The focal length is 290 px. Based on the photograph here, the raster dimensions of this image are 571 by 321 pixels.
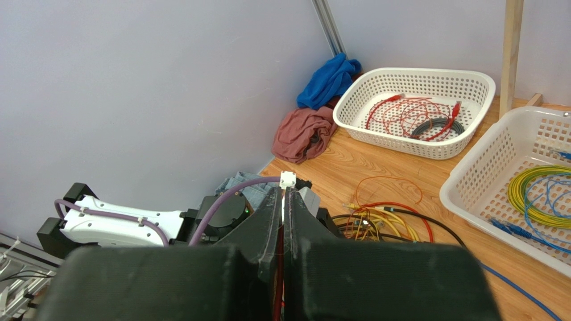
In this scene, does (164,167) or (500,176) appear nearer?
(500,176)

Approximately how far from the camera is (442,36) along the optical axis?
0.689 meters

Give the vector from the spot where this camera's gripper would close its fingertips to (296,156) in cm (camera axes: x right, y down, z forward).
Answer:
(4.4, -2.6, 70.5)

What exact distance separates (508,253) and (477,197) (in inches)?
4.20

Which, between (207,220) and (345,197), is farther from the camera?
(345,197)

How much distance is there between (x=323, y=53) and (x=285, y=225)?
963mm

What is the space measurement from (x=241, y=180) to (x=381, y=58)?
57.8cm

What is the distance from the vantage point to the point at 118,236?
41.6 cm

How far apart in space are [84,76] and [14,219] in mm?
364

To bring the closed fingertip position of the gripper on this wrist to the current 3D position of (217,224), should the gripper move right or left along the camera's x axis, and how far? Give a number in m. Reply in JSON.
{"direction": "left", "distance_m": 0.077}

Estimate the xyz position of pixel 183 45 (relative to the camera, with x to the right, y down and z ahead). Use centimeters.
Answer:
(-24.6, -28.4, 71.3)

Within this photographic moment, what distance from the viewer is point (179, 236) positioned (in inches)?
16.45

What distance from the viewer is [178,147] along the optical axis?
80.1 cm

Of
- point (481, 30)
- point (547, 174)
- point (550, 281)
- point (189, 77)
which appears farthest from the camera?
point (189, 77)

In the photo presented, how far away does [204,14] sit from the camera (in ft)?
2.350

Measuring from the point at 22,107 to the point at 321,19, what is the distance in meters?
0.815

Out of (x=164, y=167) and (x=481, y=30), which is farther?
(x=164, y=167)

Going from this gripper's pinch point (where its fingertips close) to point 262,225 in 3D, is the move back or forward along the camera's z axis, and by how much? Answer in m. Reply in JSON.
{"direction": "back", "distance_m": 0.058}

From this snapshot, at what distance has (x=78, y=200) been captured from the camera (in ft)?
1.469

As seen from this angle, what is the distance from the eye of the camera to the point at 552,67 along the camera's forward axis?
572 millimetres

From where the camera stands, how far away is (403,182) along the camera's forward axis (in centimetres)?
67.0

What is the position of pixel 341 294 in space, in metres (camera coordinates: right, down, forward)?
(0.006, 0.014, 0.031)

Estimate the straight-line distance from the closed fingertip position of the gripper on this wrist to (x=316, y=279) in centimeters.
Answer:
11.6

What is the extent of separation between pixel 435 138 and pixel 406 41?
28.6 cm

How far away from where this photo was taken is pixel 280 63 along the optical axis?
892 millimetres

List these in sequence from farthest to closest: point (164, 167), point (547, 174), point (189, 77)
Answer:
point (164, 167) → point (189, 77) → point (547, 174)

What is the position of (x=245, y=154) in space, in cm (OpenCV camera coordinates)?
(-11.8, -1.6, 93.3)
